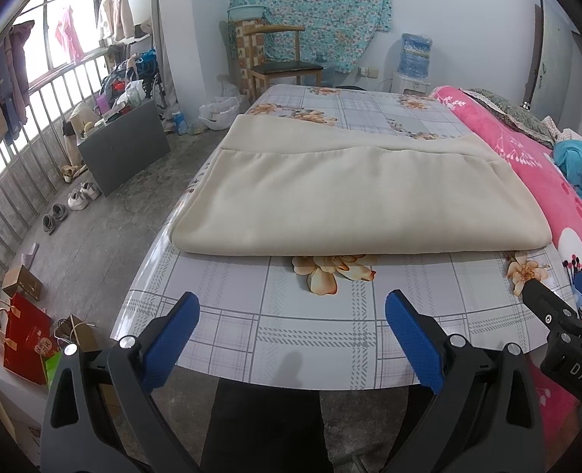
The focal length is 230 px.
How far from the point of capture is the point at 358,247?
205 mm

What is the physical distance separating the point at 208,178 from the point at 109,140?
124.1cm

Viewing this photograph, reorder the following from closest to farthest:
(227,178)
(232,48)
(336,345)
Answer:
(336,345) → (227,178) → (232,48)

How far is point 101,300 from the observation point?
700mm

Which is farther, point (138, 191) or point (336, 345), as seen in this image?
point (138, 191)

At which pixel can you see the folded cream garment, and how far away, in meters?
(351,200), 0.220 meters

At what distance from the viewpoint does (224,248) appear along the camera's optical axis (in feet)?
0.71

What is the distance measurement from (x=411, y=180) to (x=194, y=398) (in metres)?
0.75

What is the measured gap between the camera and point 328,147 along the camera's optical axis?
0.28 metres

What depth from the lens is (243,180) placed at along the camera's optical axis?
0.876 feet

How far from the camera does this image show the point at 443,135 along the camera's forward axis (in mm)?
409

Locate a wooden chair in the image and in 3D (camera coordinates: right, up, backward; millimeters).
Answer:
[281, 64], at (-66, 1183, -1291)

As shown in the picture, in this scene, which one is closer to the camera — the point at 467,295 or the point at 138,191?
the point at 467,295

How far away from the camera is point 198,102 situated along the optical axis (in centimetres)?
144.5

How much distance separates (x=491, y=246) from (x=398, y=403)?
0.56 meters

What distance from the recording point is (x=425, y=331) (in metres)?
0.07

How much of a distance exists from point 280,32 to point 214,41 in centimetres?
55.2

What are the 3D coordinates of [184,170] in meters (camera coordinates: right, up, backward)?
(-0.611, 0.376, -1.197)

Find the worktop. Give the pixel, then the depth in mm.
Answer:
(313, 329), 181 mm

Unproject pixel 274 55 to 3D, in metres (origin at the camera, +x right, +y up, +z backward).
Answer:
(-0.146, 1.539, -1.546)
